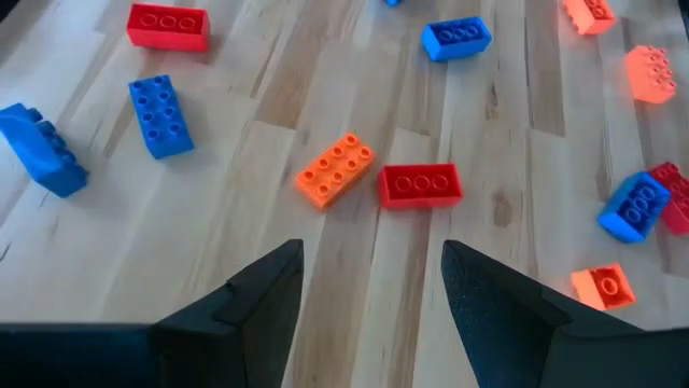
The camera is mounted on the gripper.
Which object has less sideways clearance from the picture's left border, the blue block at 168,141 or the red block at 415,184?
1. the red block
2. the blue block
2.
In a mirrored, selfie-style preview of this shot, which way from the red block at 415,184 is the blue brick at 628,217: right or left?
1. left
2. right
1.
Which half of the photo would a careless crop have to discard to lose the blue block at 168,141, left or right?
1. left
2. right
1.
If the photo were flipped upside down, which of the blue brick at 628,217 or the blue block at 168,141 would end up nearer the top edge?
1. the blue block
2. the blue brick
2.
